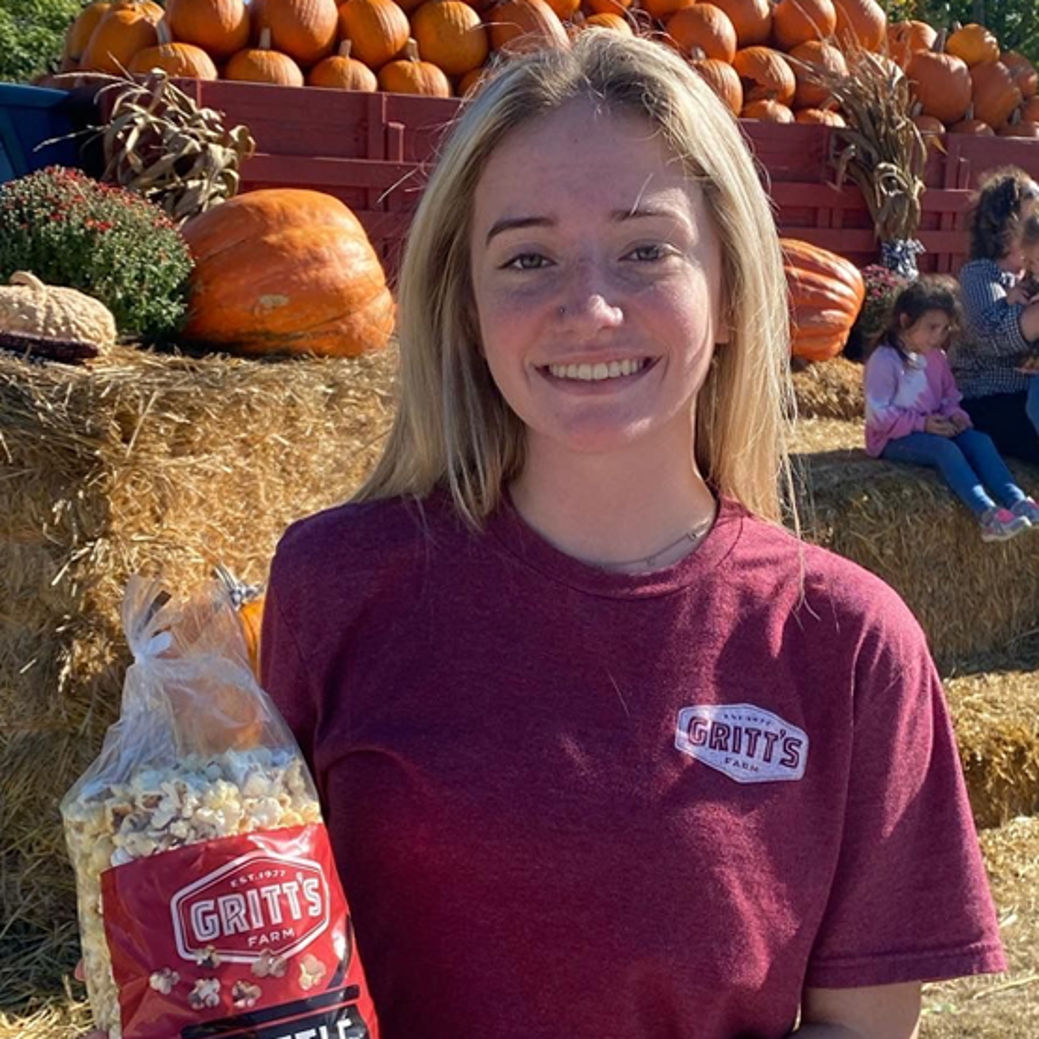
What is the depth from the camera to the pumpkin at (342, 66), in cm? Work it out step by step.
Edges: (307, 81), (377, 81)
True size across the line of sight ≈ 38.3 cm
Apparent size = 377 − 307 = 70 px
Focal length ≈ 1470 px
Distance = focal length × true size / apparent size = 1470 × 38.3 / 70 = 804.3 cm
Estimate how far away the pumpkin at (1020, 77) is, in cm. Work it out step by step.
Edges: (1008, 50), (1034, 95)
True size across the line of sight ≈ 38.6 cm
Apparent size = √((1034 − 1008)² + (95 − 50)²) = 52 px
Distance = focal length × true size / apparent size = 1470 × 38.6 / 52 = 1091.2 cm
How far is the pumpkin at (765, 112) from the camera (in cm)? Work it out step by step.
Edges: (742, 109), (794, 115)
True size across the line of sight ≈ 32.3 cm
Apparent size = √((794 − 742)² + (115 − 109)²) = 52 px
Distance = focal length × true size / apparent size = 1470 × 32.3 / 52 = 913.1 cm
